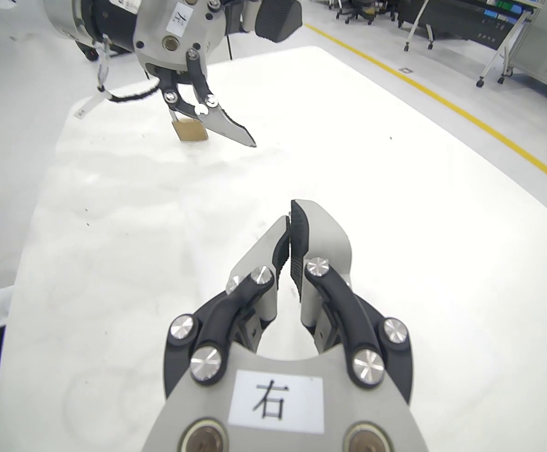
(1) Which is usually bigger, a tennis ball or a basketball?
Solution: A basketball is bigger than a tennis ball.
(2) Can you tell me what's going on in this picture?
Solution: Two robot grippers are over a white table, with a small brass-colored padlock near the one at the back and an office-like room beyond.
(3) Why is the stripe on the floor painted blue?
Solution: It's actually yellow.
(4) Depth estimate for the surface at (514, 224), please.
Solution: Roughly 21.1 centimetres
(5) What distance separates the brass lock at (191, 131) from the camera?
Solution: Roughly 32.4 centimetres
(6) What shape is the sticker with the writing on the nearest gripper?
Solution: It is a rectangle.
